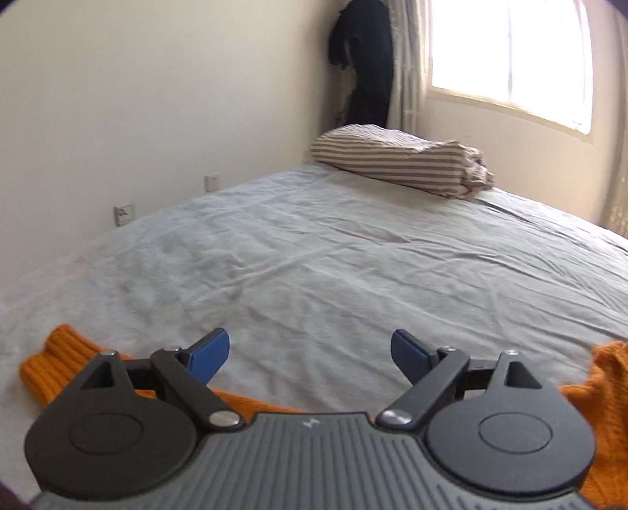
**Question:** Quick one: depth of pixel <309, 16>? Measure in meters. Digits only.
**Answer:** 1.423

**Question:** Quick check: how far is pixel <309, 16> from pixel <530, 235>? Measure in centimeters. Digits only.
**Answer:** 186.8

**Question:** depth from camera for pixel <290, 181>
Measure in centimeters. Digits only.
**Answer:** 79.7

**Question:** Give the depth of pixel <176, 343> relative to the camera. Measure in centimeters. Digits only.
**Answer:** 27.0

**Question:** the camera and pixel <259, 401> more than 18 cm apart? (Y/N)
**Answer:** Y

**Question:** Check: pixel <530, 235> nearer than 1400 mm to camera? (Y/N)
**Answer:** Y

